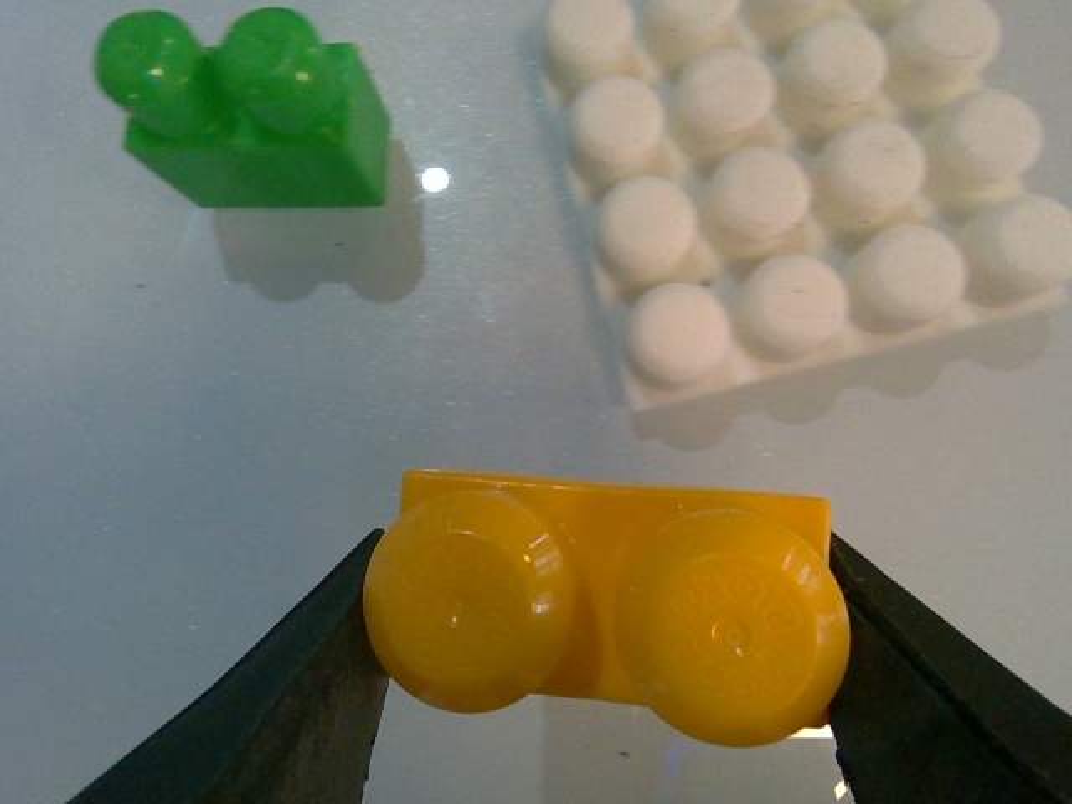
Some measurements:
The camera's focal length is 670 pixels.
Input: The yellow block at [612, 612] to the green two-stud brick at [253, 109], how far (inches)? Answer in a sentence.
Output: The green two-stud brick at [253, 109] lies at a distance from the yellow block at [612, 612] of about 5.9 inches.
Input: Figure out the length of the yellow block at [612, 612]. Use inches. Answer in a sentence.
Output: The true length of the yellow block at [612, 612], not its pixel size, is 2.2 inches.
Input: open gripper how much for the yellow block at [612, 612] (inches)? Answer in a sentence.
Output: The estimated width of the yellow block at [612, 612] is 1.1 inches.
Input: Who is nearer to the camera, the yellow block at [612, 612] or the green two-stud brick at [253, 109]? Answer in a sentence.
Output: Looking at the yellow block at [612, 612] and the green two-stud brick at [253, 109], what sits nearer the lens is the yellow block.
